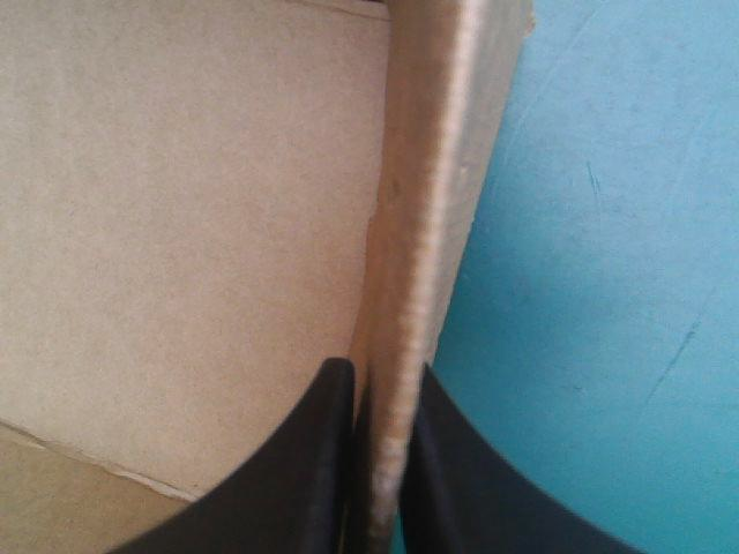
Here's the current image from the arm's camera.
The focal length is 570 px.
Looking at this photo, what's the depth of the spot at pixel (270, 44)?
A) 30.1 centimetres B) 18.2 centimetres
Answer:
B)
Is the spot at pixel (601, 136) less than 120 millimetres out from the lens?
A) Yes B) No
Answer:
B)
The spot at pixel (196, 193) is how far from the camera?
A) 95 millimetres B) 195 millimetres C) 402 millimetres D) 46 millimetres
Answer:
B)
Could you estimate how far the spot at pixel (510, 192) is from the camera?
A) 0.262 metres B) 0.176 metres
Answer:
B)
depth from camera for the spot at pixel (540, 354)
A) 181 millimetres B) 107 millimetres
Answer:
A)
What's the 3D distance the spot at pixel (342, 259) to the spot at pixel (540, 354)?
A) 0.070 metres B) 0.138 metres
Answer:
A)
